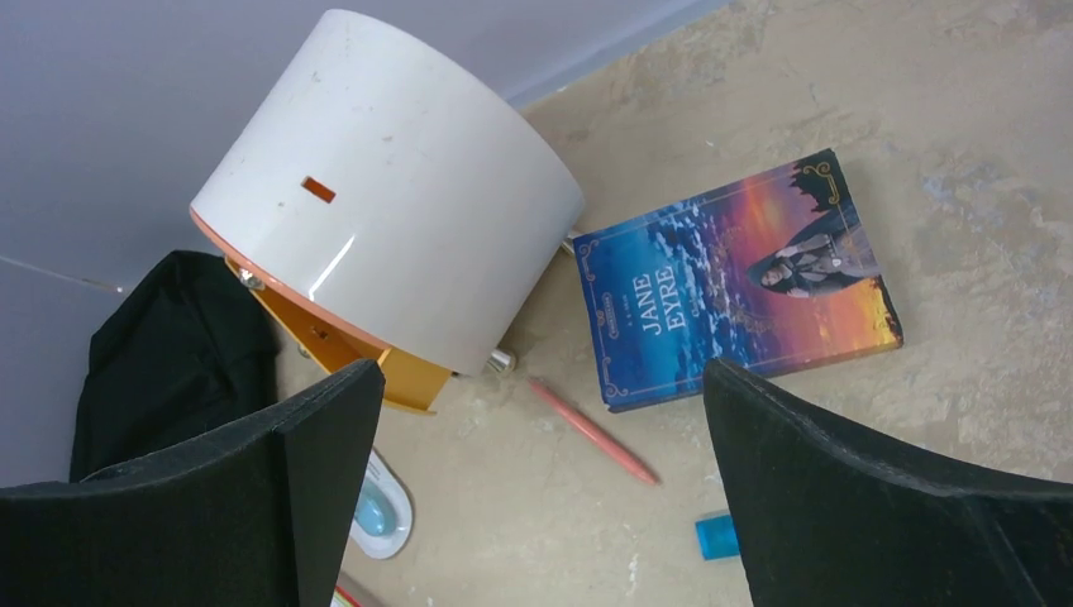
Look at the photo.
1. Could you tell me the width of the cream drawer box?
approximately 22.2 centimetres
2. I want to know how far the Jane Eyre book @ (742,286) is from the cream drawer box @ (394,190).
approximately 25.1 centimetres
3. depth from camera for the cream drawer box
approximately 32.1 centimetres
